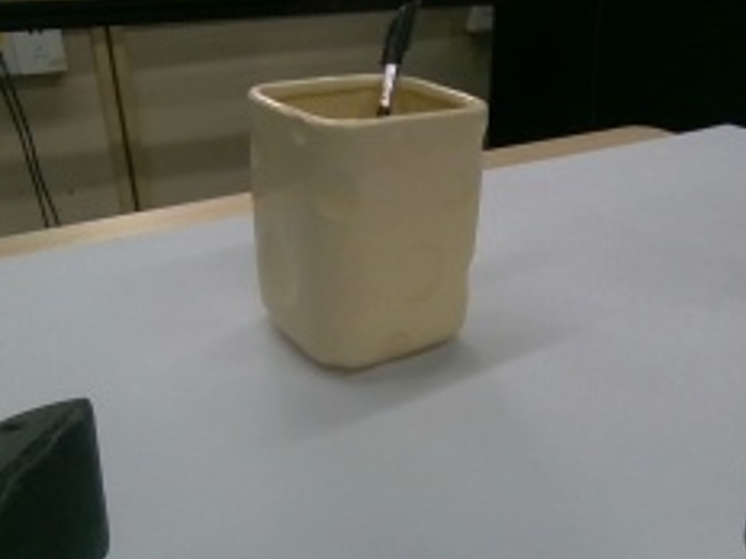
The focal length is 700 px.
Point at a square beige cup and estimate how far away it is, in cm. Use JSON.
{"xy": [364, 178], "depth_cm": 25.6}
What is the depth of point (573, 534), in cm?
23.1
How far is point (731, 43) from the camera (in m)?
1.154
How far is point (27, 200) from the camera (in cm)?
136.9
